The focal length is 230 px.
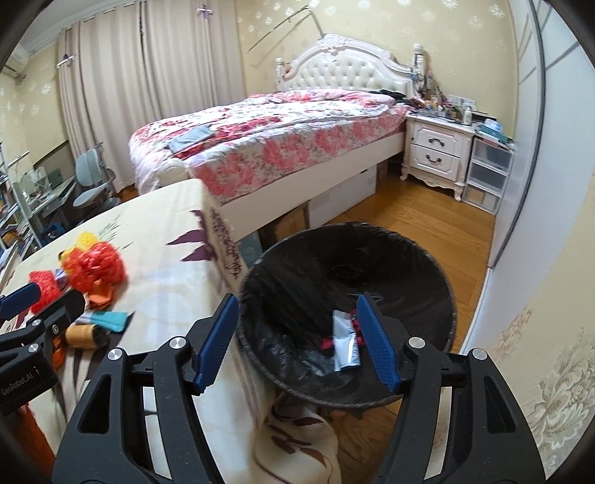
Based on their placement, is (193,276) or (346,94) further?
(346,94)

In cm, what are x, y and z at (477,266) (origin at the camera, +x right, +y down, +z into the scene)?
(93.8, 13.7, 93.0)

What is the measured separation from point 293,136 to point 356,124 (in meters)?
0.435

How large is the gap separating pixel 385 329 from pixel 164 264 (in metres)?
0.236

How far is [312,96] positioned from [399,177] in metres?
0.973

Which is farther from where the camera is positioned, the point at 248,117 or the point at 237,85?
the point at 237,85

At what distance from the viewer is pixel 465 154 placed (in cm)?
119.9

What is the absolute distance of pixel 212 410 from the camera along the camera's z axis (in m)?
0.117

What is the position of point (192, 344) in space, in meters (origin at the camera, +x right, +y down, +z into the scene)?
(-0.038, 0.037, 0.071)

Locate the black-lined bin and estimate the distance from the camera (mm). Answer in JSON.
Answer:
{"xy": [427, 260], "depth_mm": 285}

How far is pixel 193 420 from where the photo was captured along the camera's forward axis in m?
0.041

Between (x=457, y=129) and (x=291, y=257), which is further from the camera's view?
(x=457, y=129)

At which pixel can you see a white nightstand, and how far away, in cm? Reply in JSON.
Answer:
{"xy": [436, 153], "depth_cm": 136.1}

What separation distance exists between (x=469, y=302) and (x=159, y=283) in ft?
3.628

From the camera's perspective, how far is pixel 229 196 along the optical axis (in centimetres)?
77.1

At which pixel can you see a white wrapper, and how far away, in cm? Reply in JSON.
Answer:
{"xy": [346, 344], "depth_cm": 29.9}

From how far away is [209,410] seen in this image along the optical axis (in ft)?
0.381

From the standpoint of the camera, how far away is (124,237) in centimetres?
27.9

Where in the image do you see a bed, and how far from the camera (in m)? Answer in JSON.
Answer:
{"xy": [297, 130], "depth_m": 0.854}

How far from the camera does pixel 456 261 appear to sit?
3.241 feet

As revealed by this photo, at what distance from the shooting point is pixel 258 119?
0.864 meters
